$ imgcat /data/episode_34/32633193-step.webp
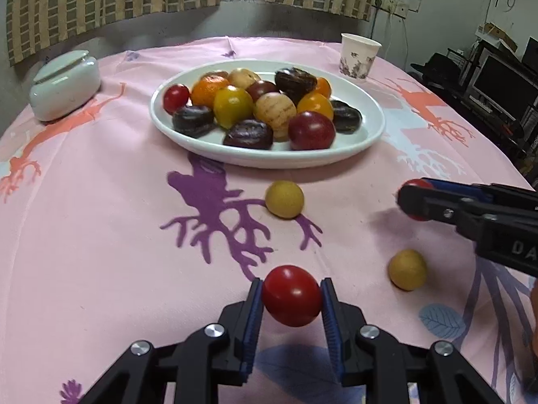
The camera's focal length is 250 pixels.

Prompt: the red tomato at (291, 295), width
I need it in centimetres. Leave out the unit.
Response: 2.6

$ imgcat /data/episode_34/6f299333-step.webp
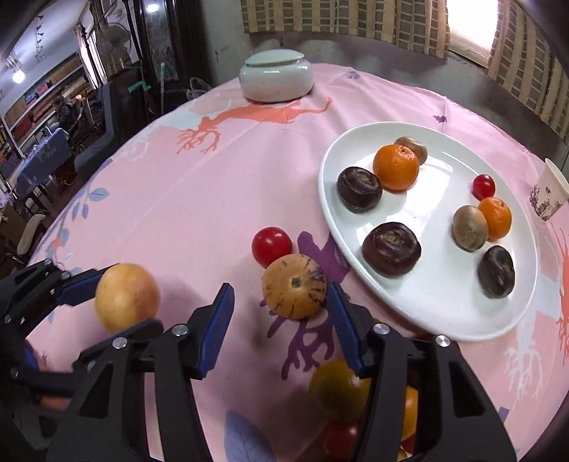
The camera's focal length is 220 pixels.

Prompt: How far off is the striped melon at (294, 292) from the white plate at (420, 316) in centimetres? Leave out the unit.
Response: 7.6

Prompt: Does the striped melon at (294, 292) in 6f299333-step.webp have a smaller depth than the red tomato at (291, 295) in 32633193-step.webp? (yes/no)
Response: No.

